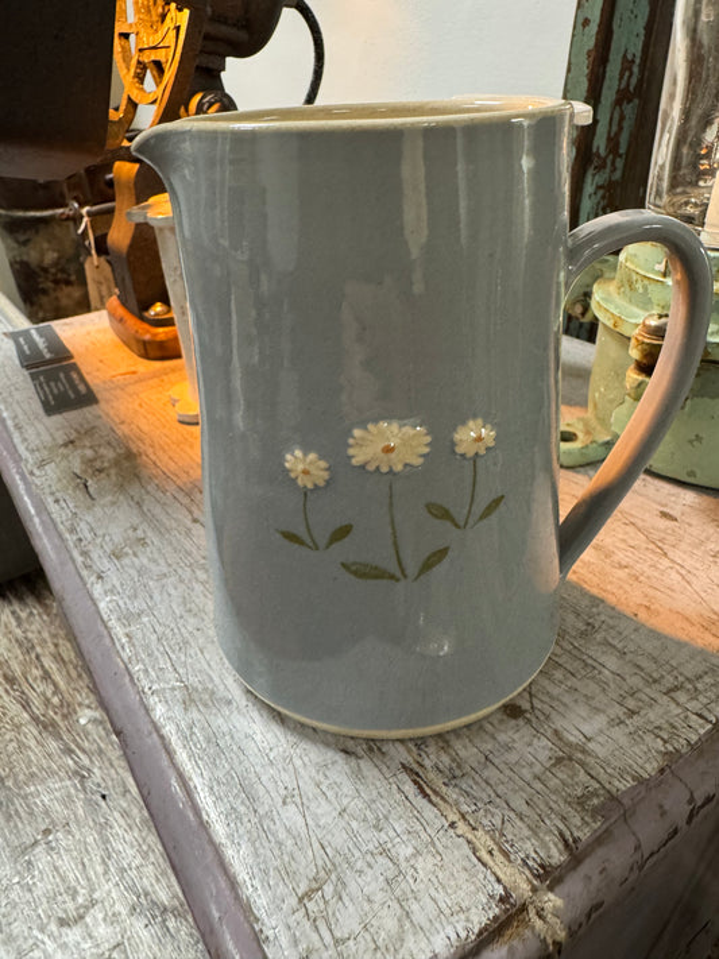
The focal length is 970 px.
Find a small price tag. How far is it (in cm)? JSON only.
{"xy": [62, 387], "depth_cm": 57.3}
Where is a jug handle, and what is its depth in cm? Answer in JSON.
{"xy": [667, 364], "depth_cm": 28.8}
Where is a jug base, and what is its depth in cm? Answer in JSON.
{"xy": [395, 733], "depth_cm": 28.5}
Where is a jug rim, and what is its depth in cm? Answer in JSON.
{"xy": [390, 115], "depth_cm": 29.2}
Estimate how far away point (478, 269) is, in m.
0.236
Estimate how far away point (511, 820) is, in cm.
27.3
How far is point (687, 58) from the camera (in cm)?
46.2
